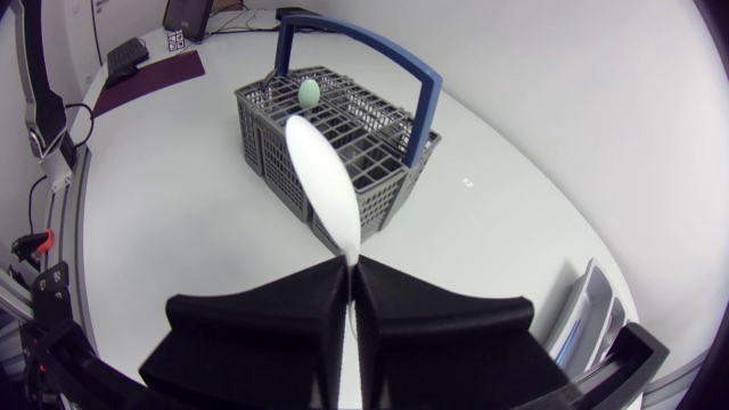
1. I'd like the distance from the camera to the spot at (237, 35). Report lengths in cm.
Roughly 77.0 cm
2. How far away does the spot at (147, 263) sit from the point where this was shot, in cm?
Roughly 23.4 cm
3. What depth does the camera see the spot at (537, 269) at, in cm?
Roughly 33.0 cm
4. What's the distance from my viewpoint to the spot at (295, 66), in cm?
Roughly 62.1 cm
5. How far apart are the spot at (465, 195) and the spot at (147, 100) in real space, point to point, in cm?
Roughly 71.2 cm
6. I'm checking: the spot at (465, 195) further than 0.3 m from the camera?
Yes
